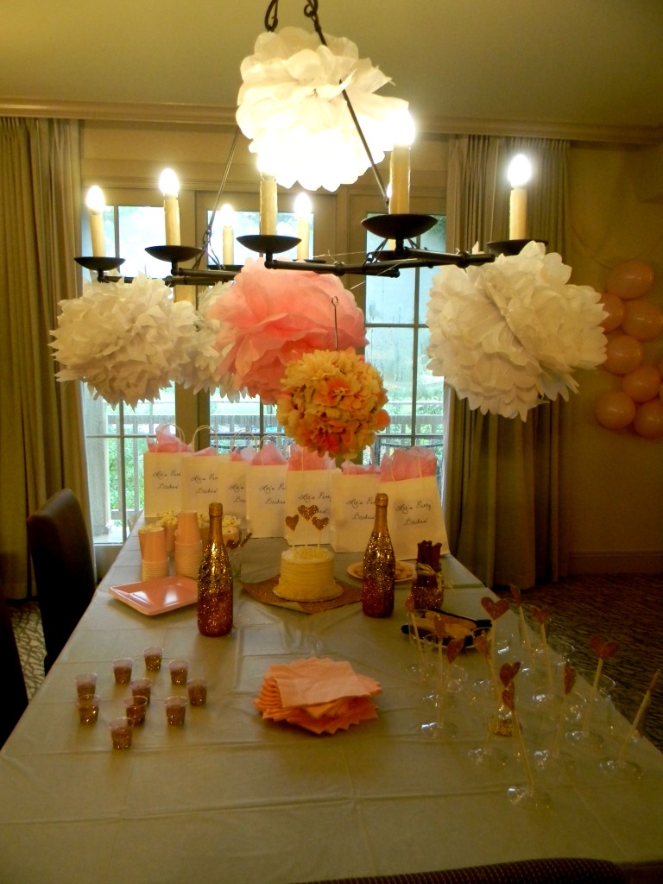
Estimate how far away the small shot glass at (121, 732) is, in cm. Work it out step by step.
Edges: (121, 718), (121, 751)
Physical span ≈ 5.6 cm
Span in the image = 751 - 718 = 33 px
Focal length ≈ 710 px
Depth = focal length * physical span / span in the image = 710 * 5.6 / 33 = 120.5 cm
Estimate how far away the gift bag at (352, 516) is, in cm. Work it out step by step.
Edges: (355, 472), (351, 552)
Physical span ≈ 27.4 cm
Span in the image = sqrt((355 - 351)^2 + (552 - 472)^2) = 80 px
Depth = focal length * physical span / span in the image = 710 * 27.4 / 80 = 243.2 cm
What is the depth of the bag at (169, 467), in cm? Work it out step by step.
Edges: (170, 426), (155, 519)
Physical span ≈ 39.8 cm
Span in the image = sqrt((170 - 155)^2 + (519 - 426)^2) = 94 px
Depth = focal length * physical span / span in the image = 710 * 39.8 / 94 = 300.6 cm
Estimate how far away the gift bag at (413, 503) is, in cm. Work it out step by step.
Edges: (398, 448), (413, 559)
Physical span ≈ 38.2 cm
Span in the image = sqrt((413 - 398)^2 + (559 - 448)^2) = 112 px
Depth = focal length * physical span / span in the image = 710 * 38.2 / 112 = 242.2 cm
